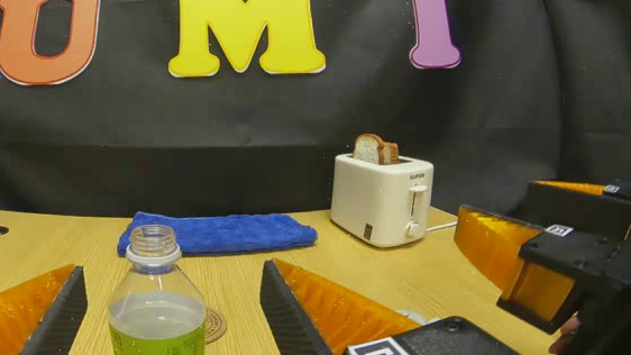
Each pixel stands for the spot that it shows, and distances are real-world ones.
Please estimate how far point (x=357, y=147) lies from point (x=2, y=85). Tell me briefly. Answer: 0.792 meters
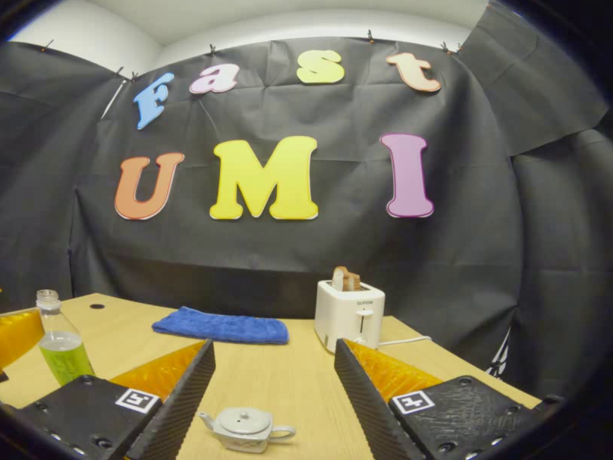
Please estimate how far point (x=146, y=215) lies from point (x=102, y=99). Tell me briefly. Answer: 0.903 meters
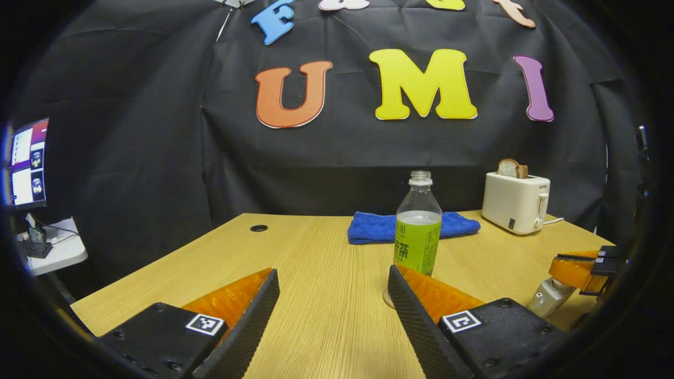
Please estimate how far point (x=202, y=281) lies from point (x=286, y=290). Tell me briefly. Answer: 0.157 meters
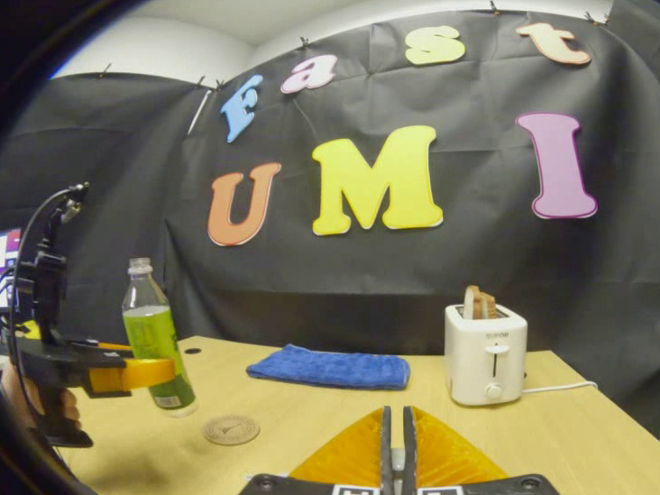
Please estimate how far point (x=548, y=470) lies from point (x=627, y=201). Tell me briefly. Answer: 0.639 meters
